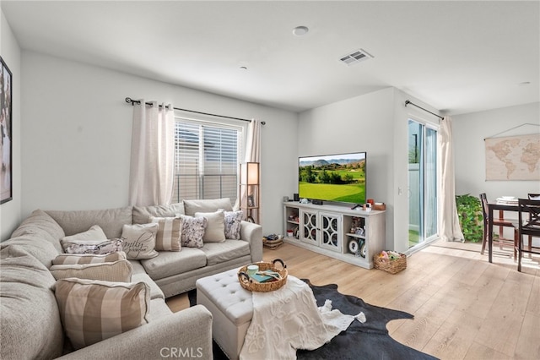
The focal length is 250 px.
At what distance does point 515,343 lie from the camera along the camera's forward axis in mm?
1855

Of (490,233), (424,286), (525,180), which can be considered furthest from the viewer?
(525,180)

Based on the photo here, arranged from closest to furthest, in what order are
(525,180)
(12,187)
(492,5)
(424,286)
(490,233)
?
1. (492,5)
2. (12,187)
3. (424,286)
4. (490,233)
5. (525,180)

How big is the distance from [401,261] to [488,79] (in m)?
2.62

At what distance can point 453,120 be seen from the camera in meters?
5.12

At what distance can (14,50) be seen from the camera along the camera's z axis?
7.27 feet

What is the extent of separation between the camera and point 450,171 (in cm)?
465

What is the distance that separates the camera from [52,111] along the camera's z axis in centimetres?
260

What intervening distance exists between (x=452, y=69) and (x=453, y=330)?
9.05 feet

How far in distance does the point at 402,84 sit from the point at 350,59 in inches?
47.1

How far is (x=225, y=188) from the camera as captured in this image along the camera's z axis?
13.2 feet

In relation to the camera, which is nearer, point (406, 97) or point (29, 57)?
point (29, 57)

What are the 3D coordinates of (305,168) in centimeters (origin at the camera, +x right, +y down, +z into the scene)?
(63, -20, 439)

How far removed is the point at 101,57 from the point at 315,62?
2.29 meters

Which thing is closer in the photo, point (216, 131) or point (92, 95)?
point (92, 95)

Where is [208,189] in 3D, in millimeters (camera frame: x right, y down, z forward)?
(-952, 151, 3826)

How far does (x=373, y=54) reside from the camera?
2527 millimetres

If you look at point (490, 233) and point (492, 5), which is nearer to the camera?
point (492, 5)

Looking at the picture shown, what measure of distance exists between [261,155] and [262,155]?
0.03 meters

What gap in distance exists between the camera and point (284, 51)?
2477mm

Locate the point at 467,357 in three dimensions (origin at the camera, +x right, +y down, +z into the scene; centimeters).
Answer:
(138, 124, 172)

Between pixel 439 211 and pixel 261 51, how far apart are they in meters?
4.48

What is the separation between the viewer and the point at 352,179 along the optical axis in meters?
3.71
